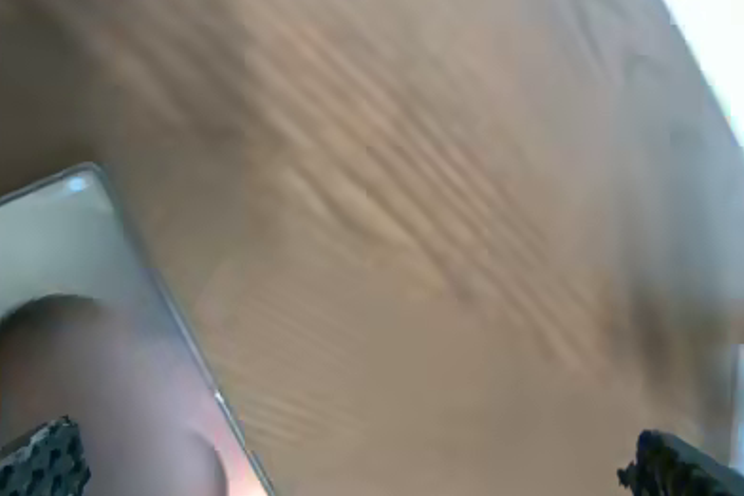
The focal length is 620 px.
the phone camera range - 7in
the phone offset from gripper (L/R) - Left: 4in
